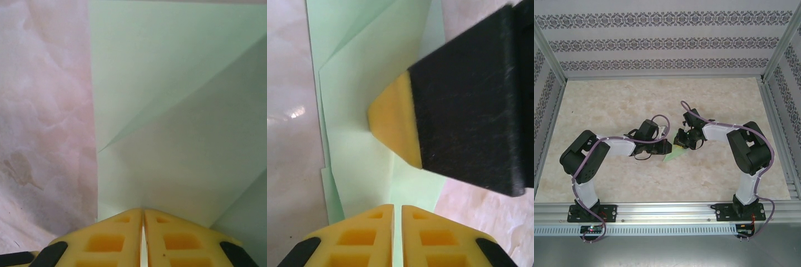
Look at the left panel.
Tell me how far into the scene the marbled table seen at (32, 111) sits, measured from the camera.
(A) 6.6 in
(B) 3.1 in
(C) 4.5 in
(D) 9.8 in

C

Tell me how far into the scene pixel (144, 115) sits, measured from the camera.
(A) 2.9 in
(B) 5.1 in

A

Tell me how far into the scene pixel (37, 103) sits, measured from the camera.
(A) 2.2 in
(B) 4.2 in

B

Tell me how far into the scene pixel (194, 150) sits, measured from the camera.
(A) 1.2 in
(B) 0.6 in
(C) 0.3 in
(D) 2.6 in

D

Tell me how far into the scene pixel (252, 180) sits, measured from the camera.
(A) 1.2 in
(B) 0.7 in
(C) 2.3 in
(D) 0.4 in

C

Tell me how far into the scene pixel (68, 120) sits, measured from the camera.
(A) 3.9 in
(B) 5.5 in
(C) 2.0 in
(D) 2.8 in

A

